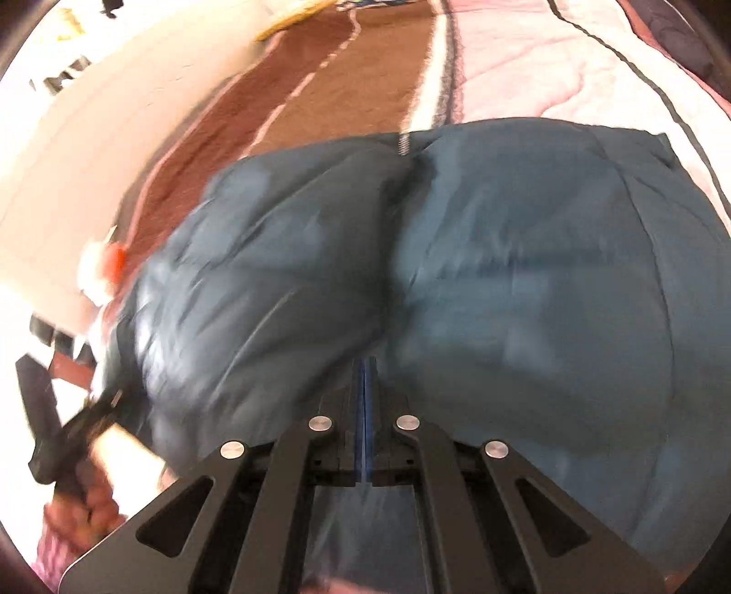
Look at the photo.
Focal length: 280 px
> What's the depth to the point at (165, 106)?
a: 2.309 m
b: 4.488 m
c: 1.187 m
d: 0.611 m
d
> Is the camera more than 0.1 m away from the point at (389, 459)?
a: No
b: Yes
a
> Which is closer to the camera if you compare the point at (256, 100) and the point at (148, 234)?
a: the point at (256, 100)
b: the point at (148, 234)
b
> depth from camera for the point at (393, 410)
a: 0.183 m
b: 0.087 m
b
> What's the range from the camera to the point at (308, 449)?
a: 0.037 m
b: 0.066 m
c: 0.117 m
d: 0.021 m
b
> Compute the depth of the point at (502, 113) in camera coordinates.
a: 0.221 m
b: 0.436 m
a
